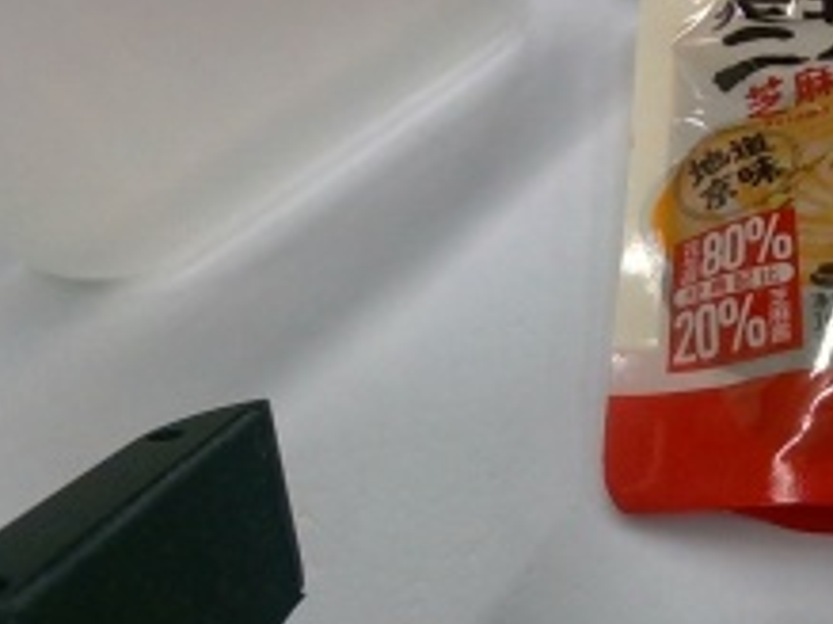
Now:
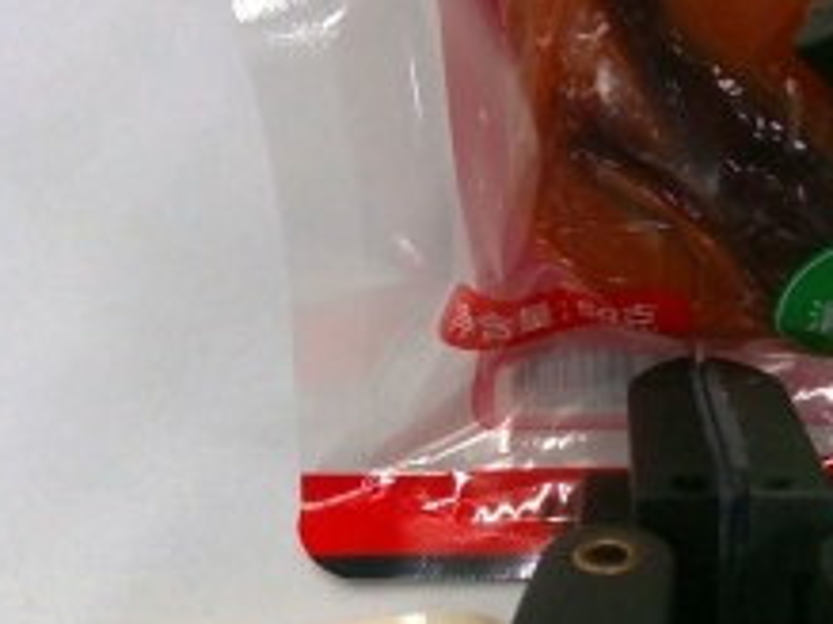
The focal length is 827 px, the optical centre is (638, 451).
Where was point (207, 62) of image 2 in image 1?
out of view
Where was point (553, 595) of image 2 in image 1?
on the gripper
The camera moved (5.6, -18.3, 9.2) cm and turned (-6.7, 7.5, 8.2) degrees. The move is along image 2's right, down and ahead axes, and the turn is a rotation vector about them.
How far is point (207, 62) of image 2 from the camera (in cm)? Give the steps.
Same point in image 1: out of view, so can't triangulate
Estimated depth ≈ 14.8 cm
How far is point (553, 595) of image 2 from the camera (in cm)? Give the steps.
Same point in image 1: it moves with the camera, so can't triangulate
Estimated depth ≈ 6.8 cm
